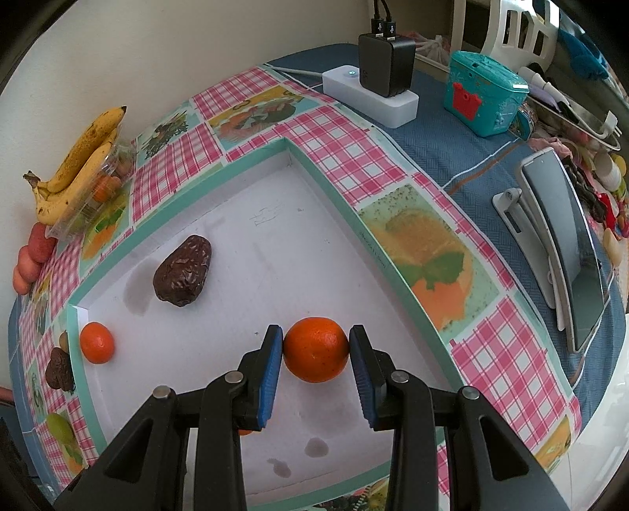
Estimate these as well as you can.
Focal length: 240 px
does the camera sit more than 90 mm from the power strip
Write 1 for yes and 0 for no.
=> 1
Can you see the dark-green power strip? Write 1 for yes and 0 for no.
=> 0
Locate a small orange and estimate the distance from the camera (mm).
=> (x=316, y=349), 108 mm
